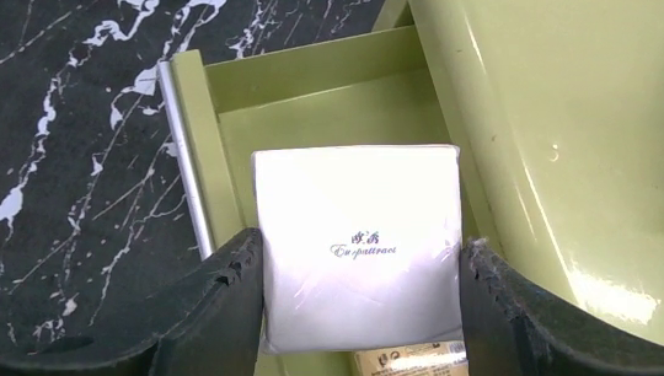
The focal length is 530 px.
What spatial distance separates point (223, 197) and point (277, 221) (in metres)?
0.07

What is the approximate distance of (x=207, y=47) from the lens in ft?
1.19

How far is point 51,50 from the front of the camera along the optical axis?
346 millimetres

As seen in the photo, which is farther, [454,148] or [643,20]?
[643,20]

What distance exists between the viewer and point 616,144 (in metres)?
0.18

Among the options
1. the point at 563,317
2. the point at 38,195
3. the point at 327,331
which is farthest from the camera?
the point at 38,195

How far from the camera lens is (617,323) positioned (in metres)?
0.17

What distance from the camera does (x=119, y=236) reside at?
0.33m

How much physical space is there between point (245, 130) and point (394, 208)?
149 millimetres

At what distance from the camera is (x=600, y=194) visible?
17.7 centimetres

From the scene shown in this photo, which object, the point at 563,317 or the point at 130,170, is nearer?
the point at 563,317

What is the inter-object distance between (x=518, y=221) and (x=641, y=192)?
0.148ft

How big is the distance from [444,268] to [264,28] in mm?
278

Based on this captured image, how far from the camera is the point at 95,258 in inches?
12.66

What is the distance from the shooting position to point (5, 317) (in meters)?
0.31

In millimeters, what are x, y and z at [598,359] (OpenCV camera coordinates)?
(32, 21, 62)

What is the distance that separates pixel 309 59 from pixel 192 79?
0.06 meters

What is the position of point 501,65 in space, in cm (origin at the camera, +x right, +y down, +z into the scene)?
(6.1, -4.4, 18.5)

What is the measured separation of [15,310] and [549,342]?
0.32 m

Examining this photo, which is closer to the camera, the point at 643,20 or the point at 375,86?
the point at 643,20

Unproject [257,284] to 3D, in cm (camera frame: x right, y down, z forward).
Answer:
(-1.8, 2.3, 13.1)

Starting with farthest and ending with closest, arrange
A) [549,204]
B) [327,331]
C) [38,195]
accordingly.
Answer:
[38,195], [549,204], [327,331]

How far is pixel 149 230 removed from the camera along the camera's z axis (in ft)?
1.08
